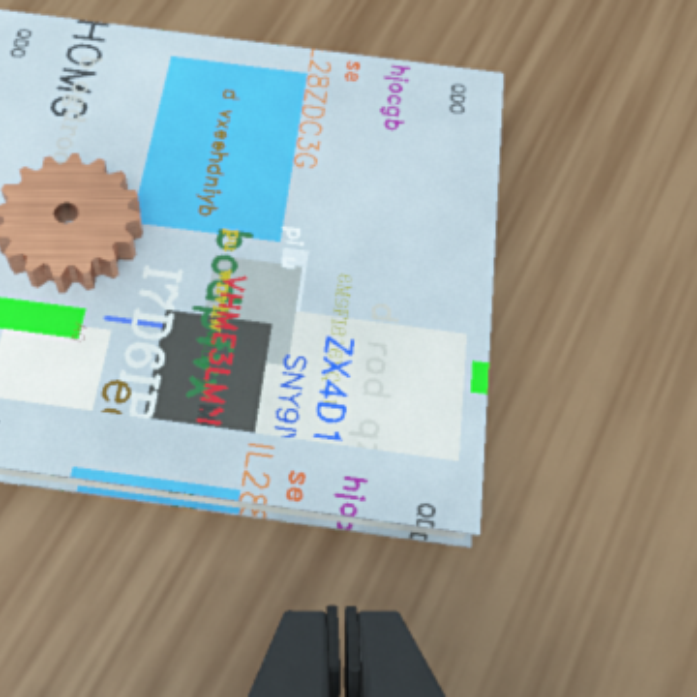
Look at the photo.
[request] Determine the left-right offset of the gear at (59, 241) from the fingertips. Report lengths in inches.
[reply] 2.5 inches to the left
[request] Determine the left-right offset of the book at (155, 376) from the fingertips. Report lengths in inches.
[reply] 1.6 inches to the left
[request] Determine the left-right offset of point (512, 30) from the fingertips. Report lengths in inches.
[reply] 2.1 inches to the right
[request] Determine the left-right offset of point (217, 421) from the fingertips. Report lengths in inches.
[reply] 1.0 inches to the left
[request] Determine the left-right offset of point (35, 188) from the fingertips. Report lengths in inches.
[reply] 2.8 inches to the left
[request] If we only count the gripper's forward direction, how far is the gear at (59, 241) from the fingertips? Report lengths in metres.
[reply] 0.106 metres
